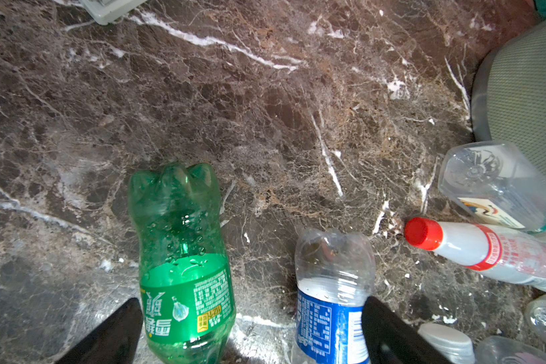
After trading the spots of the green bottle at <178, 258> and the blue-labelled bottle at <330, 300>, which way would the blue-labelled bottle at <330, 300> have moved in the picture, left or right?
Options: right | left
Answer: left
Would an arrow drawn from the gripper pointing away from the green bottle at <178, 258> aim to the left or right?
Options: right | left
Answer: right
